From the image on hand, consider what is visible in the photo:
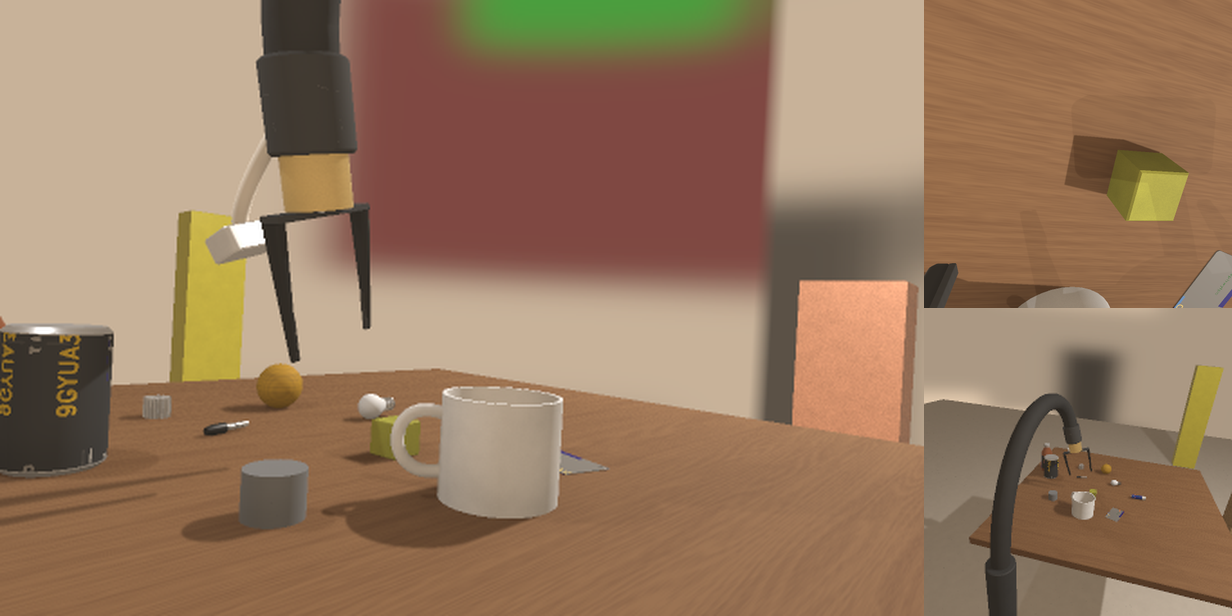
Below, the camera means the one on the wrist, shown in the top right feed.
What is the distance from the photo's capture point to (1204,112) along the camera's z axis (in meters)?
0.217

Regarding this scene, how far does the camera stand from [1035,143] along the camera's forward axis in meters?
0.191

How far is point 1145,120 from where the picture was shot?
0.206 meters

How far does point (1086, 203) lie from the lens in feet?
0.714

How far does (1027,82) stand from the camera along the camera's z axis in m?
0.176

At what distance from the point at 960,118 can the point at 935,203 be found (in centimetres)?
5.3

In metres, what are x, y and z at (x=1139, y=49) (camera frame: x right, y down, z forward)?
(0.035, -0.059, 0.187)

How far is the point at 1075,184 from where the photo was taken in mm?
209

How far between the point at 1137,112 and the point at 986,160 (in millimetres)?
94

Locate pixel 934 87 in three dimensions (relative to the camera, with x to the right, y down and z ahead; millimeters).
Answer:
(-72, -33, 163)

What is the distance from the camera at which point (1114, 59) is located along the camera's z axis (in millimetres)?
186

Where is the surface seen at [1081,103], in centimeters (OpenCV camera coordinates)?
(0.2, -2.9, 19.0)

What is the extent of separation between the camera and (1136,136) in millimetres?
209

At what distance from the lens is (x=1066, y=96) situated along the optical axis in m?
0.185
